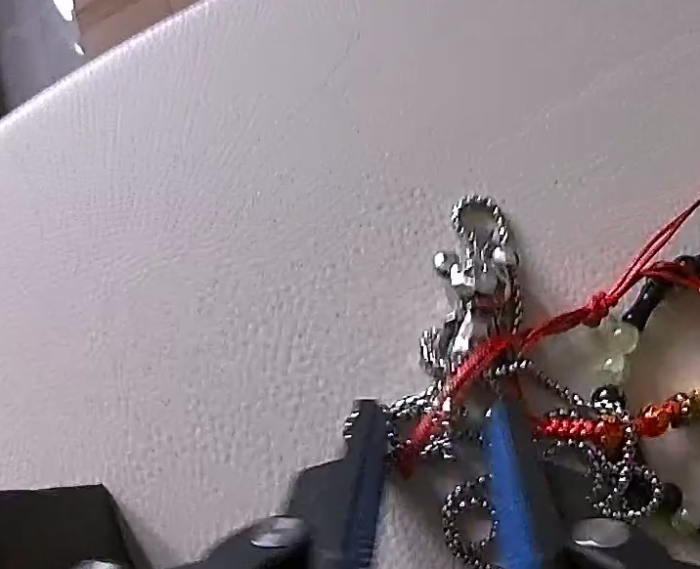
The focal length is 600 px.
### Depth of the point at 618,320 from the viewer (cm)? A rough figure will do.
Somewhere near 13cm.

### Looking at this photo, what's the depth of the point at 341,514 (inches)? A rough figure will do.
Maybe 3in.

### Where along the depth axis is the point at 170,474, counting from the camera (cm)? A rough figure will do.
Close to 13cm.

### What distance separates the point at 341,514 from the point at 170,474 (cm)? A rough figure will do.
That's roughly 6cm.

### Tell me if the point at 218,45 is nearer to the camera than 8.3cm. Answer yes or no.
no

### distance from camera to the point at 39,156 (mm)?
Approximately 152mm.

